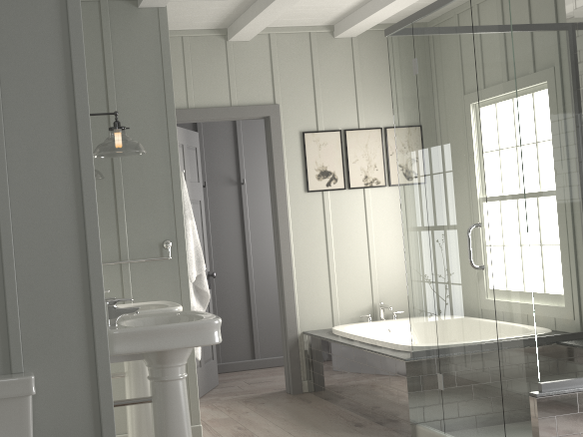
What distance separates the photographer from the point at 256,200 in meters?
8.03

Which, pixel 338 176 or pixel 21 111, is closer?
pixel 21 111

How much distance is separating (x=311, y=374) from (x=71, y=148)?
3.61 metres

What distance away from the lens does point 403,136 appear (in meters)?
5.09

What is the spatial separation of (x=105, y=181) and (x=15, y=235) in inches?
74.6

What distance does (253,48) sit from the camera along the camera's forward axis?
669cm

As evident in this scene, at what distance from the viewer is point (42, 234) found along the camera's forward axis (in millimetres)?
3435

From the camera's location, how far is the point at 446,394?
484cm

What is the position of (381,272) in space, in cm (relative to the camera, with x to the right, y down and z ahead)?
(69, 42, 698)

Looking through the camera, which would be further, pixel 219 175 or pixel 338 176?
pixel 219 175

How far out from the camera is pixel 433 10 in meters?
4.67

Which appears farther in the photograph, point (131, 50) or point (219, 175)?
point (219, 175)

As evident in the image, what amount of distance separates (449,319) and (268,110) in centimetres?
256

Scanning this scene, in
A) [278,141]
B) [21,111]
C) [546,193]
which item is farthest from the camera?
[278,141]

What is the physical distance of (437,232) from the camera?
4806 millimetres

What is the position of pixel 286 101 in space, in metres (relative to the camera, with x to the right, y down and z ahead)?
(-0.05, -0.89, 6.76)

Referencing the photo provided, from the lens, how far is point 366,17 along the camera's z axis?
634 centimetres

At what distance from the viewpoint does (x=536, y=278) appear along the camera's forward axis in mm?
4059

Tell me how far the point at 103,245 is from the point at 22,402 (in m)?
2.05

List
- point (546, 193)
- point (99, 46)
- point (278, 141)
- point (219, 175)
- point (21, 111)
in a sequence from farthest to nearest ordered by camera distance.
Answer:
1. point (219, 175)
2. point (278, 141)
3. point (99, 46)
4. point (546, 193)
5. point (21, 111)

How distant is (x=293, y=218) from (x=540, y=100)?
115 inches

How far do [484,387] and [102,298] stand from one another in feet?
6.67

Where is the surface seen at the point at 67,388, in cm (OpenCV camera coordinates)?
(-90, 68, 345)
